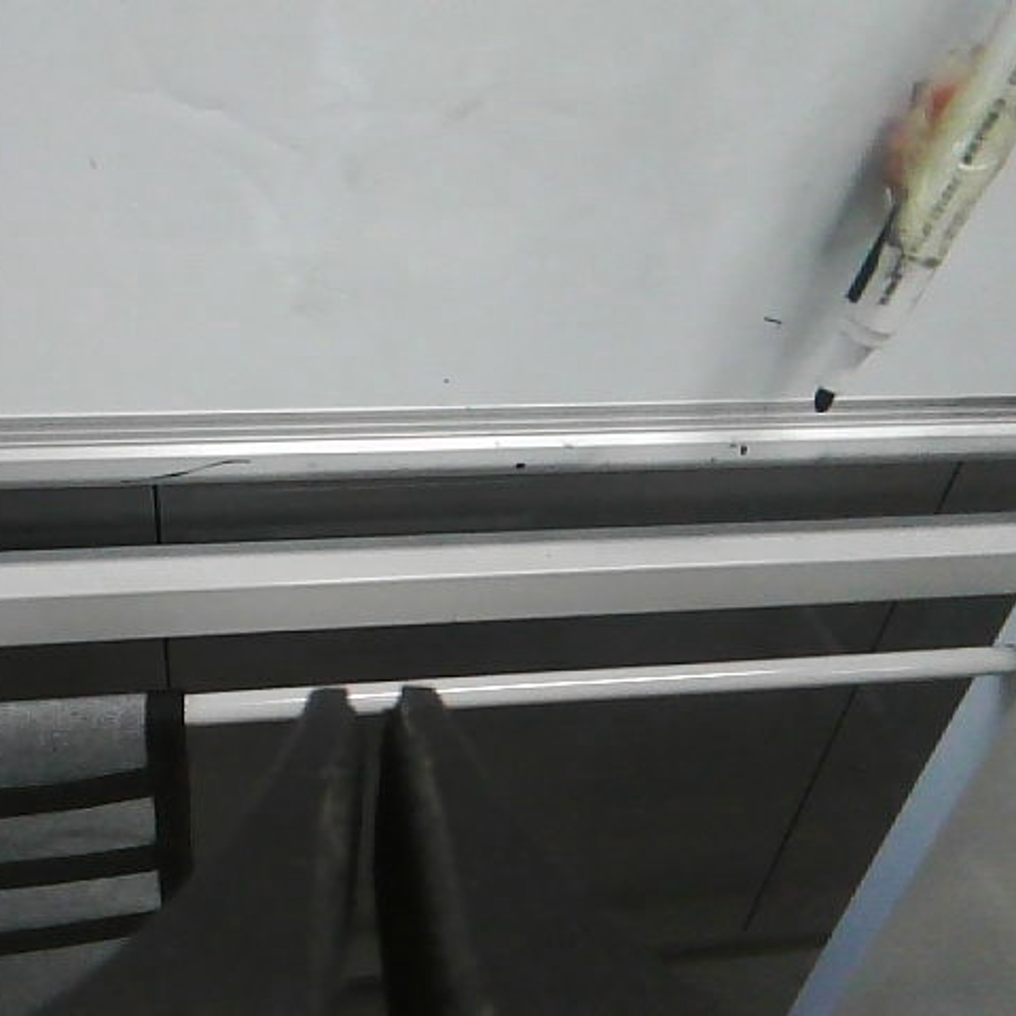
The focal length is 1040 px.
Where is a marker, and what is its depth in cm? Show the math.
Position in the image: (955, 138)
Opposite edges: (887, 179), (964, 223)
Apparent size = sqrt((964 - 887)**2 + (223 - 179)**2) = 89 px
Actual size ~ 2.0 cm
Depth = focal length * actual size / apparent size = 1040 * 2.0 / 89 = 23.4 cm
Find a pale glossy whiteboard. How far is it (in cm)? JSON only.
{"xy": [136, 206], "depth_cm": 23.3}
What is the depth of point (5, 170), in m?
0.22
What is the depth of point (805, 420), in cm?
29.4
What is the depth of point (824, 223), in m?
0.26
